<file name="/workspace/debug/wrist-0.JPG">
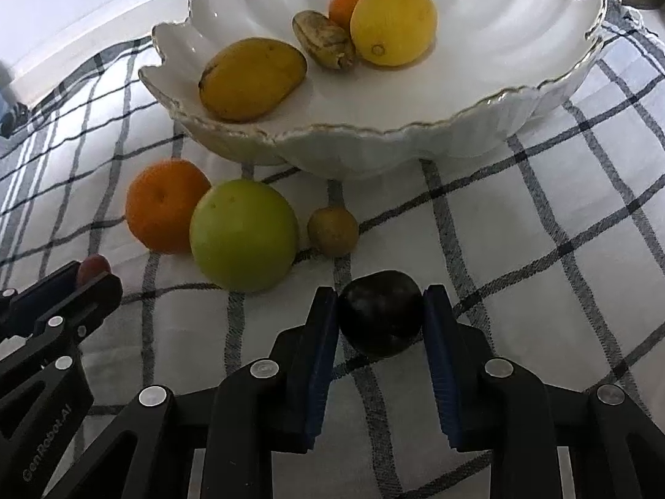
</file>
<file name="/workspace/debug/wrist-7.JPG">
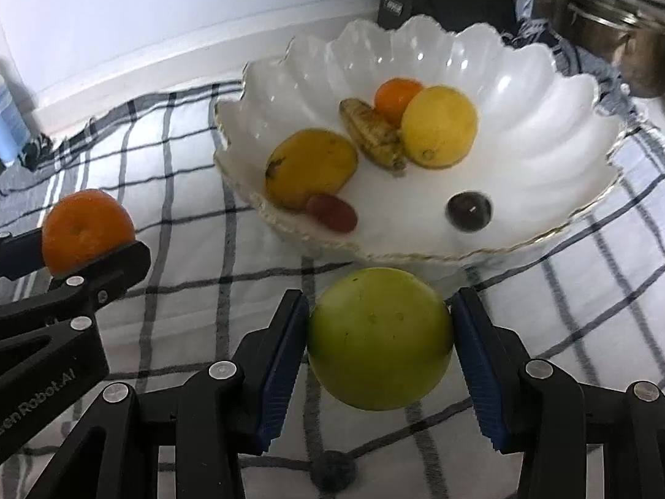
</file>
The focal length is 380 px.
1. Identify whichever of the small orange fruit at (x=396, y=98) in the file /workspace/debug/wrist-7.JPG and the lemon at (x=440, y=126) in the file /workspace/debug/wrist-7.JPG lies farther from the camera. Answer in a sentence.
Comparing how far the small orange fruit at (x=396, y=98) in the file /workspace/debug/wrist-7.JPG and the lemon at (x=440, y=126) in the file /workspace/debug/wrist-7.JPG are from the camera, the farther is the small orange fruit.
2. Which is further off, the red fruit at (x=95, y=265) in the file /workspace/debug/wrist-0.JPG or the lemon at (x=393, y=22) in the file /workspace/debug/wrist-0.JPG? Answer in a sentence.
Looking at the red fruit at (x=95, y=265) in the file /workspace/debug/wrist-0.JPG and the lemon at (x=393, y=22) in the file /workspace/debug/wrist-0.JPG, the one further back is the lemon.
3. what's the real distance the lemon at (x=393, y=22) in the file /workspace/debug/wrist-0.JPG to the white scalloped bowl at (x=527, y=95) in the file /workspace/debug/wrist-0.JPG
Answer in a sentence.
As the crow flies, the lemon at (x=393, y=22) in the file /workspace/debug/wrist-0.JPG to the white scalloped bowl at (x=527, y=95) in the file /workspace/debug/wrist-0.JPG is 121 millimeters.
